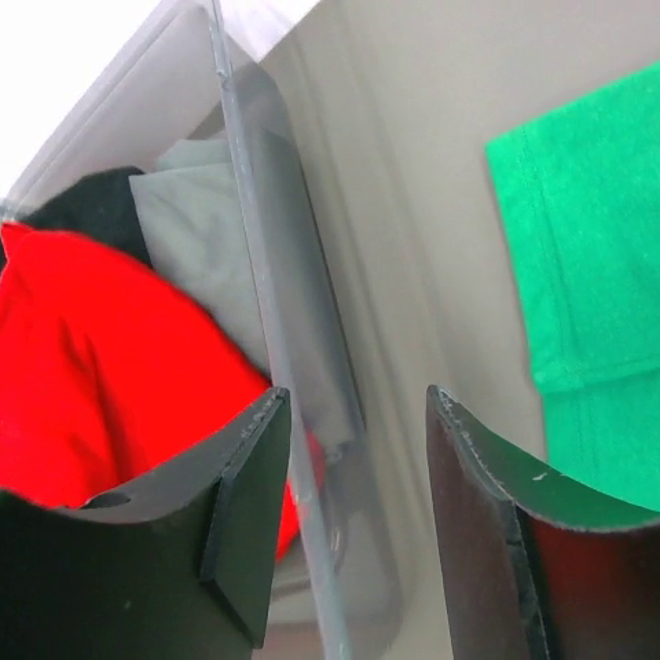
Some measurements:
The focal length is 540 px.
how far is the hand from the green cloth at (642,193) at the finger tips 168 mm in a straight line.
